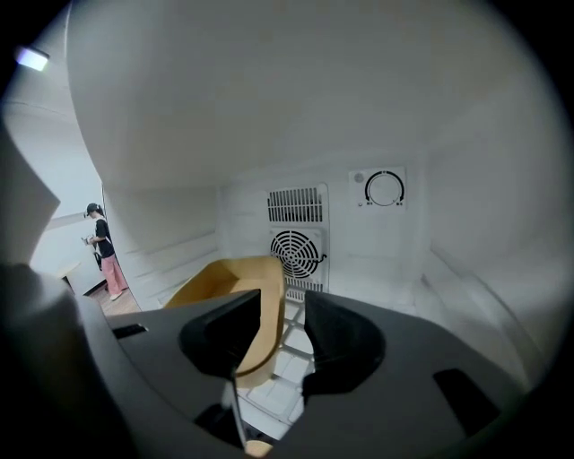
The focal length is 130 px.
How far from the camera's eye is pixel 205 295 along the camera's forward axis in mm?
136

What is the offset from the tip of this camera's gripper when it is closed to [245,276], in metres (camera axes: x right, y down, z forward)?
(-0.040, 0.007, 0.045)

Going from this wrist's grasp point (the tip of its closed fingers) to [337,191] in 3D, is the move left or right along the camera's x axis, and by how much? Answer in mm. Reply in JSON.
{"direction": "right", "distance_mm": 74}

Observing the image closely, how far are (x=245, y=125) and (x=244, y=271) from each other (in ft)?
0.476

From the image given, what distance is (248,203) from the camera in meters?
0.238

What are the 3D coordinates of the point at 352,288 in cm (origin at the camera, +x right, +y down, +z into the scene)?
(10.2, 9.6, 18.4)

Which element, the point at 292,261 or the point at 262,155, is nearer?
the point at 262,155

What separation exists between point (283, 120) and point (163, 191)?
8.64 inches

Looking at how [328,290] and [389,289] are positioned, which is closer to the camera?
[389,289]

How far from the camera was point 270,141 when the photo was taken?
0.348 ft

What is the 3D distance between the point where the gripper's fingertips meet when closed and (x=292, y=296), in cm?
16.5

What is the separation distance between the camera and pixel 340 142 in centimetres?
11.1

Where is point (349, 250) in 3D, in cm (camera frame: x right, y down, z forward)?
(8.8, 3.4, 17.4)

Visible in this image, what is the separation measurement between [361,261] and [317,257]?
0.063 meters

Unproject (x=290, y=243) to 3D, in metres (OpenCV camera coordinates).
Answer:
(0.008, 0.027, 0.208)

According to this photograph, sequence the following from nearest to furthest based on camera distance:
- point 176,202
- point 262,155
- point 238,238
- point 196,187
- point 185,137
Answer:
point 185,137 < point 262,155 < point 176,202 < point 196,187 < point 238,238

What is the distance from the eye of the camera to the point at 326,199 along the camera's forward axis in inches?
6.82

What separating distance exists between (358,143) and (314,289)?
0.221 meters

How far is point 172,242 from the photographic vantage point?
0.196m

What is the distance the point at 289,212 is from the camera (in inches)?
8.06

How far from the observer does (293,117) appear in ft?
0.245

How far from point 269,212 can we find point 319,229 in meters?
0.087

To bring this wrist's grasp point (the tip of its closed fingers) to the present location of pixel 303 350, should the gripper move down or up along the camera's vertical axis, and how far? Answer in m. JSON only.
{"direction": "down", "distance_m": 0.254}

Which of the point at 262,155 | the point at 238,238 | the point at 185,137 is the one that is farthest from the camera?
the point at 238,238

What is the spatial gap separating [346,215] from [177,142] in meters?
0.189

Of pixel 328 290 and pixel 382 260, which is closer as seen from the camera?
pixel 382 260

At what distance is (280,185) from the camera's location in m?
0.200
